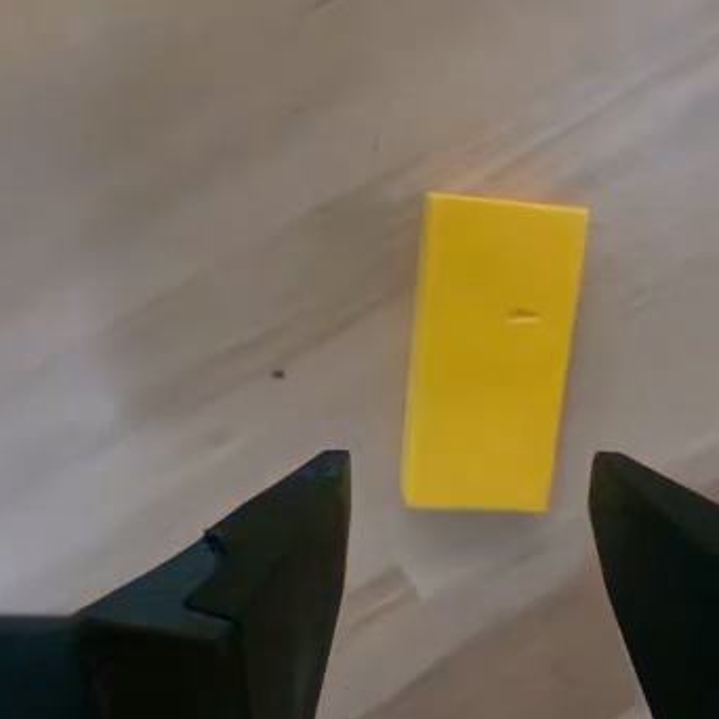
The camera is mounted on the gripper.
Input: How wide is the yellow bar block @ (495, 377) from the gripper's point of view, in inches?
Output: Around 1.2 inches
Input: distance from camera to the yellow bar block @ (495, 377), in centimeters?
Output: Around 12.9 centimeters
